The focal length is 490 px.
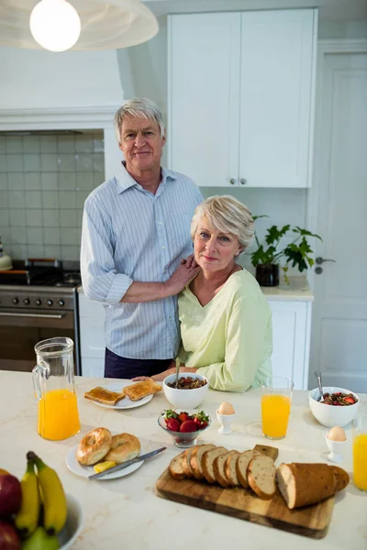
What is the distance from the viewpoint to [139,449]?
3.92 ft

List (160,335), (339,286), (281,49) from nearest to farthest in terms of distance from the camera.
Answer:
(160,335), (281,49), (339,286)

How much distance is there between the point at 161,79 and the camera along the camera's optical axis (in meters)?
3.23

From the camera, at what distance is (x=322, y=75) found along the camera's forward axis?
320cm

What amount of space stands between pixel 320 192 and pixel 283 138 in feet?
1.91

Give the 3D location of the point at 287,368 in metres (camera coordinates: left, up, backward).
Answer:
(-0.62, -0.56, -2.96)

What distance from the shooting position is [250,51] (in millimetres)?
2881

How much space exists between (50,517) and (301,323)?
2.24m

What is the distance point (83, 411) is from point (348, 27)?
289 cm

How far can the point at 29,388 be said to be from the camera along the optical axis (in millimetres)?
1624

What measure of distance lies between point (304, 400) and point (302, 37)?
2.21 meters

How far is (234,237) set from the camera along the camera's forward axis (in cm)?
175

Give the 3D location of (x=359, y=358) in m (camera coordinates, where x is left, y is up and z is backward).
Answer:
(-1.23, -0.59, -3.47)

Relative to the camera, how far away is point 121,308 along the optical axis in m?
2.15

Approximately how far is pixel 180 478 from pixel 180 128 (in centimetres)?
236

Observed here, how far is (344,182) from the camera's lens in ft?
11.0

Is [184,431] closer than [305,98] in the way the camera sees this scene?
Yes

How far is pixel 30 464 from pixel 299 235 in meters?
2.77

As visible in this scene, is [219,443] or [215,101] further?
[215,101]

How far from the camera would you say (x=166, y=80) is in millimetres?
3215

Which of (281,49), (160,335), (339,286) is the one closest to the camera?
(160,335)

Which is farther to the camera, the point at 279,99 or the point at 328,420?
the point at 279,99

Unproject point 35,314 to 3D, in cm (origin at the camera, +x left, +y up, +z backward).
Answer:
(94, -25, -313)
